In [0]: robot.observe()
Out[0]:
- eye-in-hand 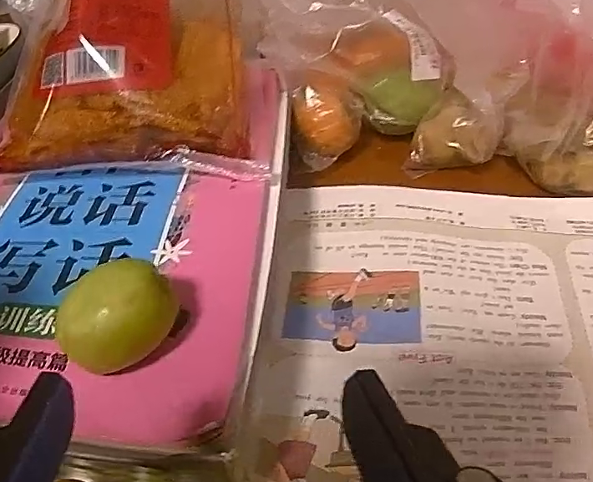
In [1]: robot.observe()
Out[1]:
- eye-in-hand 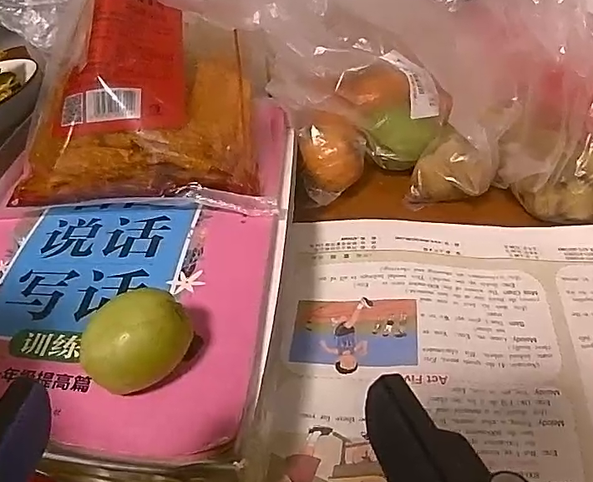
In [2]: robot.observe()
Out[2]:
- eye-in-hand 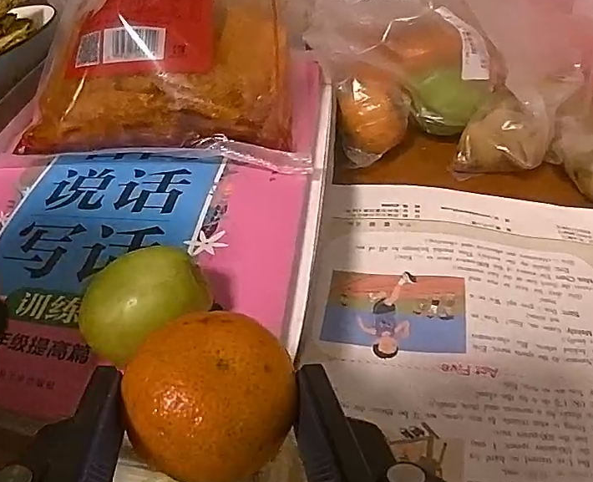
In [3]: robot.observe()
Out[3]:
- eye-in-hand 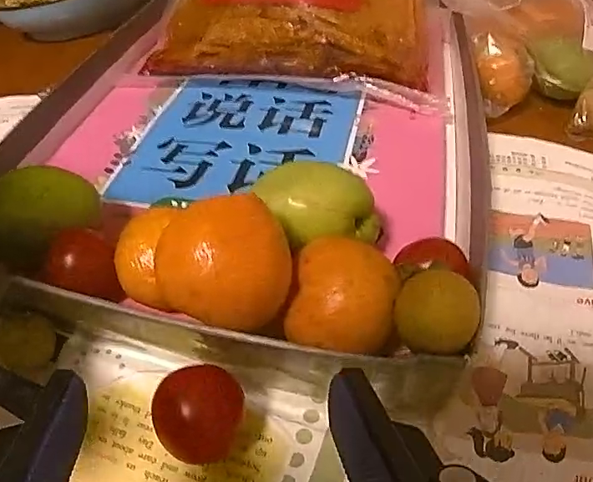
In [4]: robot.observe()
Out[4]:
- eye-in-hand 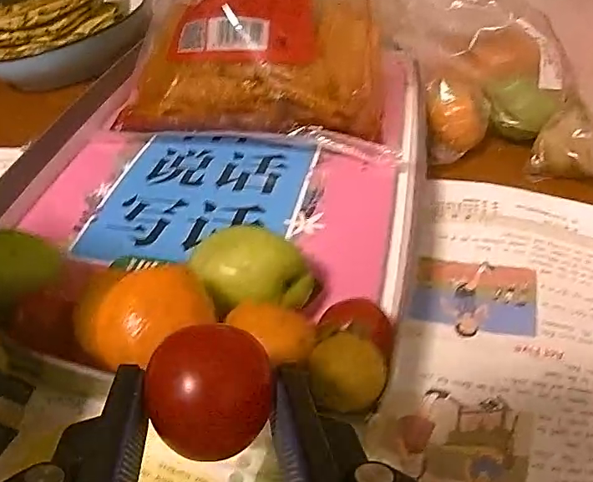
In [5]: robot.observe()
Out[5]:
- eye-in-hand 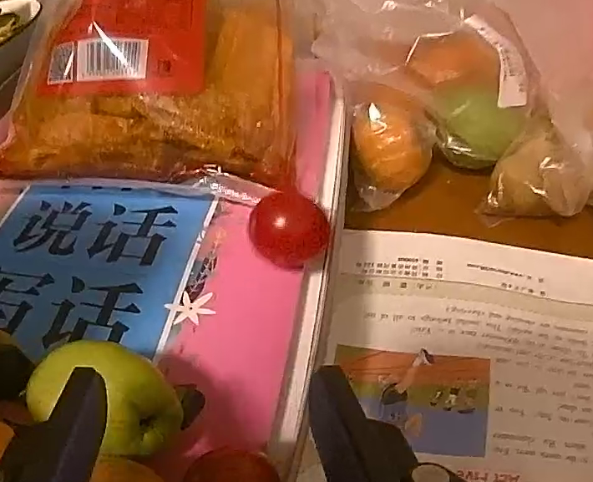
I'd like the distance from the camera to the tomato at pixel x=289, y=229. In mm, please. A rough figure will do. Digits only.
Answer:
195
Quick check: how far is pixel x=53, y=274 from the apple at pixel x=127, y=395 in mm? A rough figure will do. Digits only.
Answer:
103
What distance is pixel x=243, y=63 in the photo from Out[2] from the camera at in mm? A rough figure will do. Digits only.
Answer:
277
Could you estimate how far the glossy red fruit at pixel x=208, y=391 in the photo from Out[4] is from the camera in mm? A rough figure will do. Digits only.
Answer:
102
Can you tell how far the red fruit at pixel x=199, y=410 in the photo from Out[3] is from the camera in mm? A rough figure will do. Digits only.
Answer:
144
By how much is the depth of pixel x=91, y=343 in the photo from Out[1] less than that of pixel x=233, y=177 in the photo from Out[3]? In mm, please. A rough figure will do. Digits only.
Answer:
44
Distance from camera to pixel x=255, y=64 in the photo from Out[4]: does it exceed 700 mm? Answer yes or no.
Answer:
No
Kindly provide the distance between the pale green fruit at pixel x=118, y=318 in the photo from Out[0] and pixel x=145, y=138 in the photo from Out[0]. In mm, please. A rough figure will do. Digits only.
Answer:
138
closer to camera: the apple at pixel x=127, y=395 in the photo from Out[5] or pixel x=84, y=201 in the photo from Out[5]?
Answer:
apple at pixel x=127, y=395 in the photo from Out[5]
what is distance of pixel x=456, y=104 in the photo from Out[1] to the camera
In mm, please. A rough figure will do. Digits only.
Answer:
287
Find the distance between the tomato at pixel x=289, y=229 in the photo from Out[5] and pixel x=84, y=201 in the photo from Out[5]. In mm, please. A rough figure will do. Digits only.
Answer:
119
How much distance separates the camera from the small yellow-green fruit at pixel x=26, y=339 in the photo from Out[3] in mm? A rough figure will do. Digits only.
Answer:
174
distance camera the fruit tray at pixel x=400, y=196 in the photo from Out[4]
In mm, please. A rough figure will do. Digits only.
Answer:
268
